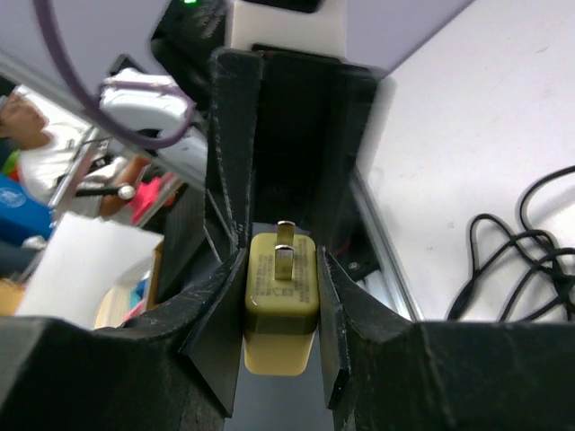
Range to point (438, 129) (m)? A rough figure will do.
I'd estimate 0.55 metres.
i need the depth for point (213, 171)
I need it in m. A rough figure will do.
0.19 metres.
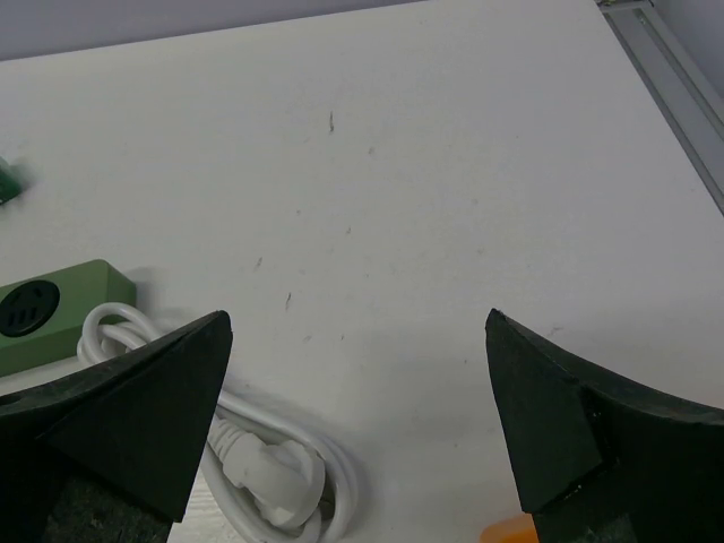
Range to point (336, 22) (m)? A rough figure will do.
I'd estimate 0.43 metres.
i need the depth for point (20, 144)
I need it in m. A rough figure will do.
0.39 metres.
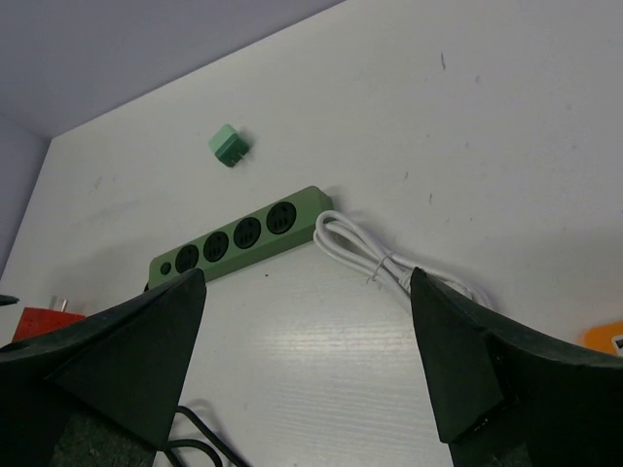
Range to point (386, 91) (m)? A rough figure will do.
I'd estimate 0.43 metres.
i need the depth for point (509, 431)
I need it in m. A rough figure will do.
0.07 metres.
